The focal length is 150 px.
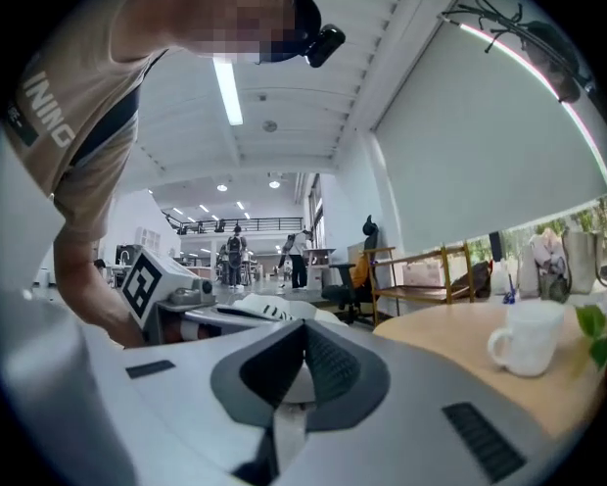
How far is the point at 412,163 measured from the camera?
4.209ft

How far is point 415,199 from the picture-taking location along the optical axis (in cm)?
132.0

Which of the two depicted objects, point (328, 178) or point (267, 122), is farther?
point (328, 178)

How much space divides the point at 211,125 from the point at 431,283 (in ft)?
12.155

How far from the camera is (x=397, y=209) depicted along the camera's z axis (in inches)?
63.12

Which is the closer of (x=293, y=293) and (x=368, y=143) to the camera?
(x=368, y=143)

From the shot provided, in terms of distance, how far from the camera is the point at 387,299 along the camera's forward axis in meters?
1.550

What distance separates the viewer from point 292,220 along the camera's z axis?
688.4 cm

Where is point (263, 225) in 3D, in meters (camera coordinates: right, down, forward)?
(-1.857, -0.805, 6.770)

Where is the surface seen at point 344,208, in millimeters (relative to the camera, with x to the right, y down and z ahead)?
(791, -681, 2783)

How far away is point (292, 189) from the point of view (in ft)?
21.321

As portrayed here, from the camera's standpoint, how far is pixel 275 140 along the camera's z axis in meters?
2.510

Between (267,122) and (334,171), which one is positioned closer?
(267,122)

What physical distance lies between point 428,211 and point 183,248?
30.143 feet

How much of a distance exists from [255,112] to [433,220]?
9.328 feet

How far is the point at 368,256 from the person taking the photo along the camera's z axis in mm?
1245

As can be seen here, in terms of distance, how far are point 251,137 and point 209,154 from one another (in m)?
1.049

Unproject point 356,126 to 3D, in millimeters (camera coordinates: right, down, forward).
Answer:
(860, -1898, 1974)

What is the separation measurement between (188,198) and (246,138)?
5.440 metres

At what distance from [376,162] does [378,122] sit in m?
0.717

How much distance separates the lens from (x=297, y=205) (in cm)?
686.8

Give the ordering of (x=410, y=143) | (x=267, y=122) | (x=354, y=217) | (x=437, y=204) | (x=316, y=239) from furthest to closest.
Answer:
(x=316, y=239) > (x=354, y=217) > (x=267, y=122) > (x=410, y=143) > (x=437, y=204)

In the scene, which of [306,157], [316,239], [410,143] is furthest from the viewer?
[316,239]
